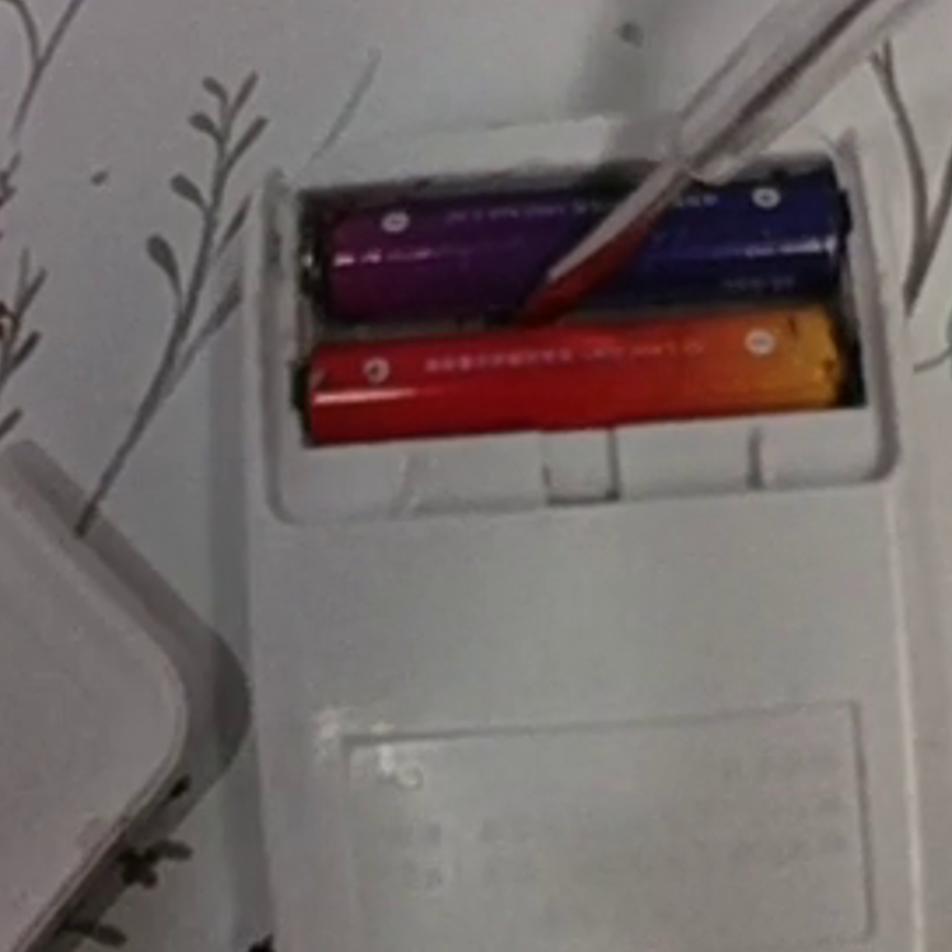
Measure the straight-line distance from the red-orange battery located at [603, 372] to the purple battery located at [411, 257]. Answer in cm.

1.9 cm.

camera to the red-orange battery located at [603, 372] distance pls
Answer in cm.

9.1 cm.

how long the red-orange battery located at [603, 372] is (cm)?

4.3 cm.

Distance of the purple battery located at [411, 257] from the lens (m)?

0.095 m.

